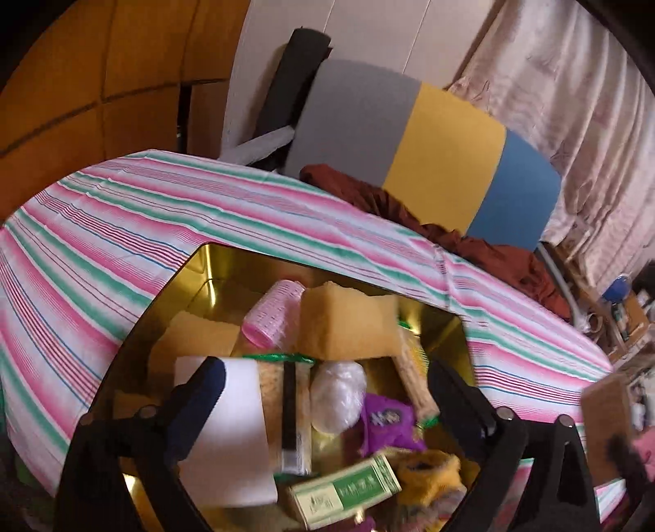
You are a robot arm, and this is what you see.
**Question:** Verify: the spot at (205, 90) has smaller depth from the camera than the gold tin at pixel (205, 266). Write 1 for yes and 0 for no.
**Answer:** 0

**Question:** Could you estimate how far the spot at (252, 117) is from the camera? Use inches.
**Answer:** Close to 40.8 inches.

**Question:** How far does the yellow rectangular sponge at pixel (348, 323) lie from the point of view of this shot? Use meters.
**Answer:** That's 0.176 meters.

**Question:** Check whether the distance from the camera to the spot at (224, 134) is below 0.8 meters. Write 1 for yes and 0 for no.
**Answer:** 0

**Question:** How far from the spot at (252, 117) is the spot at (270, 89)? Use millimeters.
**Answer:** Around 293 millimeters, point to point.

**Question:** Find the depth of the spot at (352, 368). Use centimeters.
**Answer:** About 19.0 centimeters from the camera.

